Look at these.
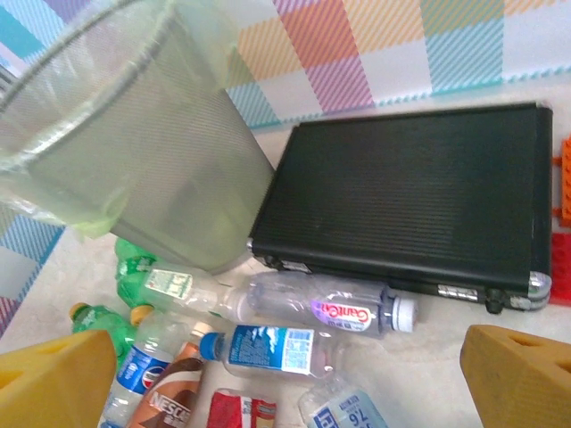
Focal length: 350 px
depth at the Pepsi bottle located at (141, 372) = 404 mm
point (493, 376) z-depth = 81 mm
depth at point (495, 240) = 296 mm
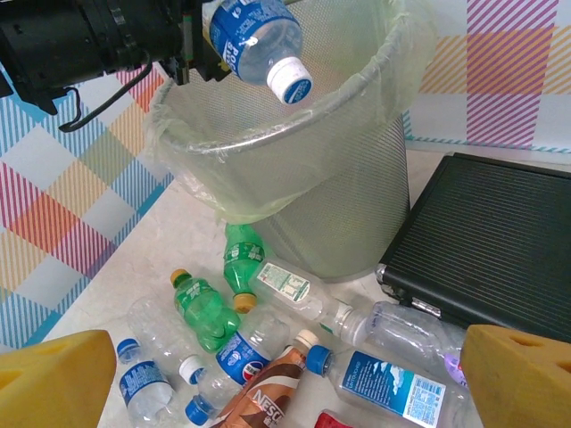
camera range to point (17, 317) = 661 mm
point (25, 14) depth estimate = 217 mm
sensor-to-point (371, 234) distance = 409 mm
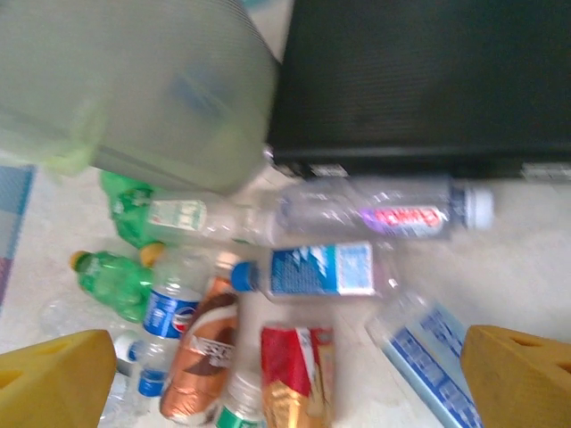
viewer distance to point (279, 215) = 341 mm
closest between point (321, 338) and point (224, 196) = Point (321, 338)
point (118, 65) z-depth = 223 mm
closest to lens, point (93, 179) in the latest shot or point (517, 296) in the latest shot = Point (517, 296) in the latest shot
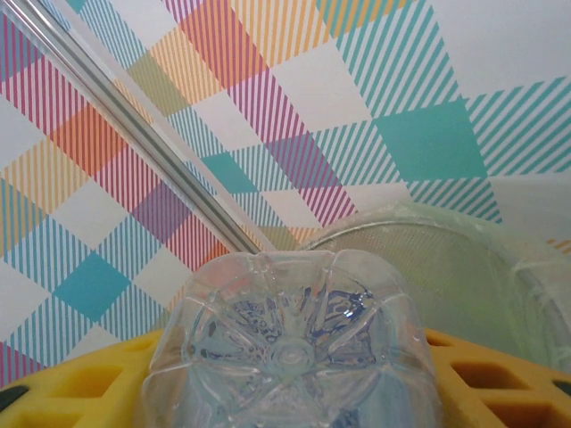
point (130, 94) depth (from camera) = 574 mm
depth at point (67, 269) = 562 mm
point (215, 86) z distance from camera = 448 mm
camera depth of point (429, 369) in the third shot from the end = 340 mm
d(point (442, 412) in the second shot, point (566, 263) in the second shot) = 183 mm
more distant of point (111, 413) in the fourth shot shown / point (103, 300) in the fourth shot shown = Point (103, 300) in the fourth shot shown
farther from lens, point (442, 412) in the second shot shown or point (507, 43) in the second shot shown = Point (507, 43) in the second shot shown
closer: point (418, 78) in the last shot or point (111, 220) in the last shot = Point (418, 78) in the last shot
